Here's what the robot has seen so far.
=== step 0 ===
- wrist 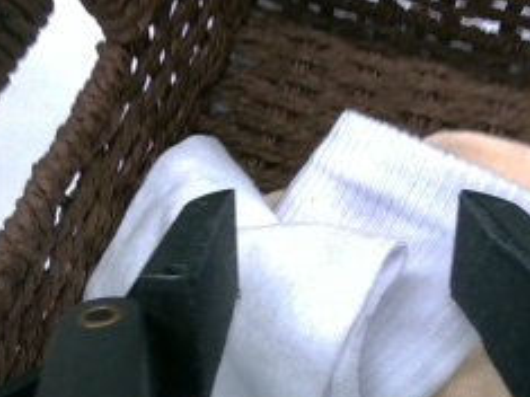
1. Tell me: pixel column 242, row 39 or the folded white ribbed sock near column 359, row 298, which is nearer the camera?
The folded white ribbed sock near column 359, row 298
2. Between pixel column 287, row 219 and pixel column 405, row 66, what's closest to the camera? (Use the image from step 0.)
Pixel column 287, row 219
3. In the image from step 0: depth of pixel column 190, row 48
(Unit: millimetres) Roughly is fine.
161 millimeters
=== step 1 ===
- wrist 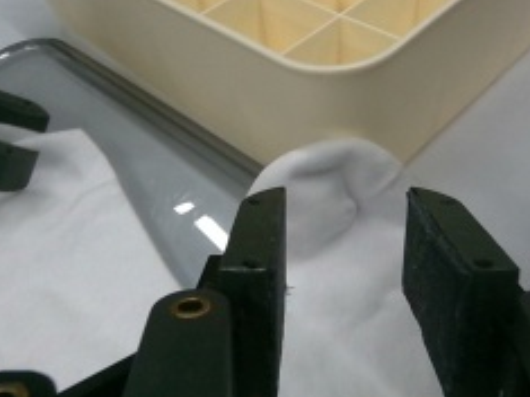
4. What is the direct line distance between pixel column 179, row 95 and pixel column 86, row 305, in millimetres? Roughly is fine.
111 millimeters
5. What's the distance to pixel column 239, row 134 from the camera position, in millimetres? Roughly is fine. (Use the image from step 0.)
188 millimeters
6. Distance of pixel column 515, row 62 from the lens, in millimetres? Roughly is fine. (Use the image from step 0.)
188 millimeters
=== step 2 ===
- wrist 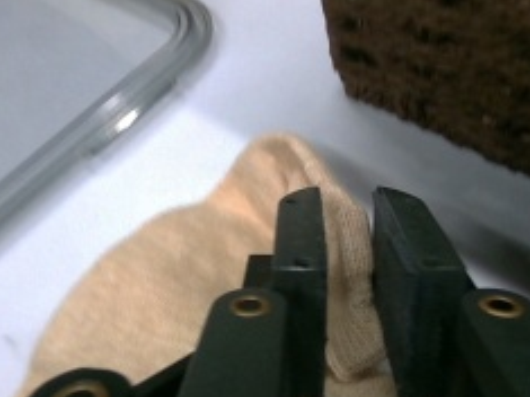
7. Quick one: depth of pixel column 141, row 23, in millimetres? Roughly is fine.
208 millimeters
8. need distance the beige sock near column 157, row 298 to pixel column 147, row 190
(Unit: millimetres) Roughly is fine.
52 millimeters
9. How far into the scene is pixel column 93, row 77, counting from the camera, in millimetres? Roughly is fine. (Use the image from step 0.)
123 millimeters
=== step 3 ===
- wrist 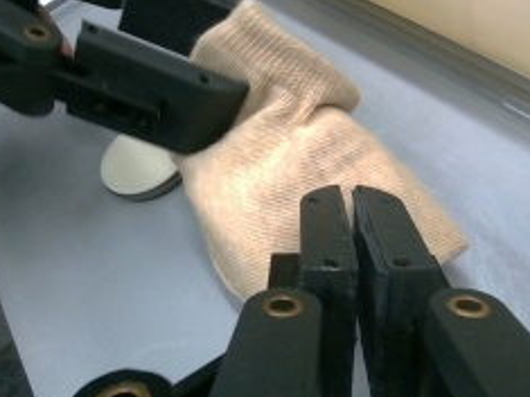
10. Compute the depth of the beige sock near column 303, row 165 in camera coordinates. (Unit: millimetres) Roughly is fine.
110 millimeters
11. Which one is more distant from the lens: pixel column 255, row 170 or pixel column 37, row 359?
Pixel column 37, row 359
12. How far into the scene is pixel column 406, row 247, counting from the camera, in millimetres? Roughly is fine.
77 millimeters
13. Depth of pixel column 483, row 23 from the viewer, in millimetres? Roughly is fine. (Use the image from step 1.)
192 millimeters
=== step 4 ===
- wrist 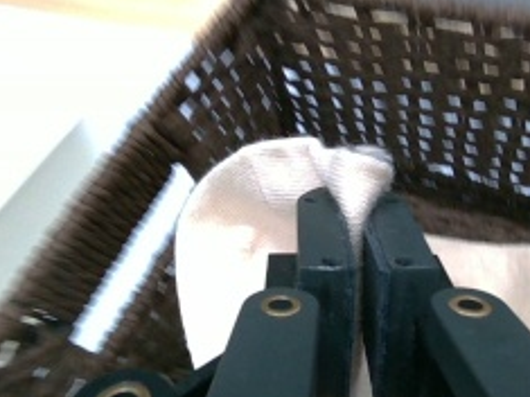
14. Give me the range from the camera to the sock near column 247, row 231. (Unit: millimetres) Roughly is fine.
125 millimeters
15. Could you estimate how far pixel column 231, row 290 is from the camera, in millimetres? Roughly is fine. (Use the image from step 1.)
76 millimeters
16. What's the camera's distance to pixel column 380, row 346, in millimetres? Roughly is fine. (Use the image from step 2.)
94 millimeters
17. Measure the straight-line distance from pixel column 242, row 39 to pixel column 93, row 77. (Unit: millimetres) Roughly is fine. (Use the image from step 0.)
92 millimeters
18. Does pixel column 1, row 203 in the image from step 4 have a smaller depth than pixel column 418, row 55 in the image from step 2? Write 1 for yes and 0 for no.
0
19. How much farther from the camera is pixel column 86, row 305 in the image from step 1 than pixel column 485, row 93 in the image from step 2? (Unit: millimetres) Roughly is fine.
78 millimeters
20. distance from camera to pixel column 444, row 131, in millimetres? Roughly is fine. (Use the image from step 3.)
147 millimeters
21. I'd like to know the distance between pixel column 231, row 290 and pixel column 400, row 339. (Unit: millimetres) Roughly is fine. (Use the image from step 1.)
114 millimeters
